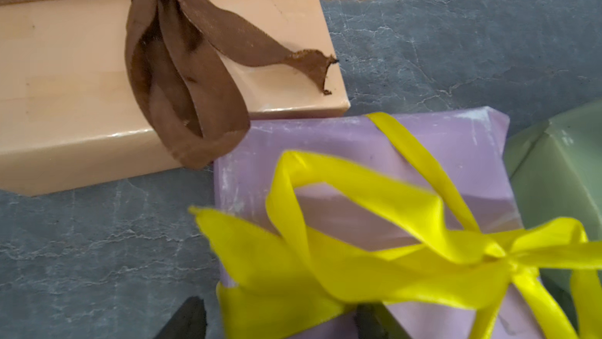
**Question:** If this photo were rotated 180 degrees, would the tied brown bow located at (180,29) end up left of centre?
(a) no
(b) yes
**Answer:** (a) no

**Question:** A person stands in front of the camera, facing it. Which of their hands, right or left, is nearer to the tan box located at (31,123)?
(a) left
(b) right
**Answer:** (b) right

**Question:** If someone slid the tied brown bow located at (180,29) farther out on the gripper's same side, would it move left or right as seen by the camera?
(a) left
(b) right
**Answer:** (a) left

